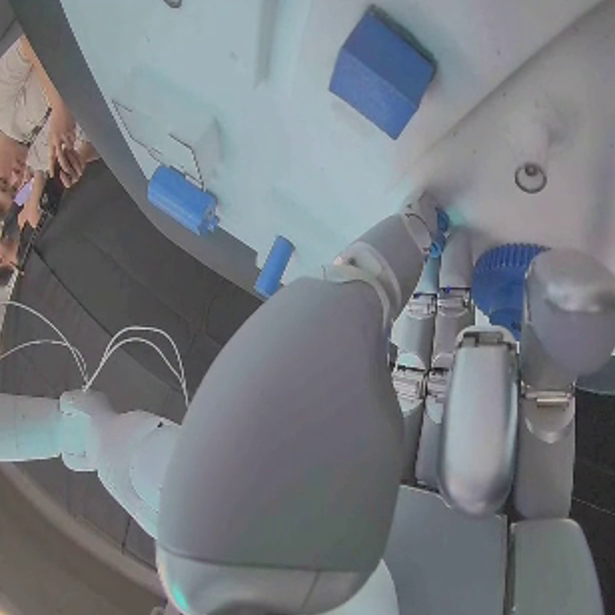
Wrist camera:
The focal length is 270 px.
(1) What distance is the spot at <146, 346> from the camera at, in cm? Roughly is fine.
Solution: 120 centimetres
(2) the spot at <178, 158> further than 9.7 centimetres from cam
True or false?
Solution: True
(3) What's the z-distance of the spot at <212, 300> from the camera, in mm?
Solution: 1297 millimetres
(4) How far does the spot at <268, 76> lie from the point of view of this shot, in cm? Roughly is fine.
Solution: 10 centimetres
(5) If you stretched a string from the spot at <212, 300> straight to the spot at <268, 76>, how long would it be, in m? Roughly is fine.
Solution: 1.28 metres
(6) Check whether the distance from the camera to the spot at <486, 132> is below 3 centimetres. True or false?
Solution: False
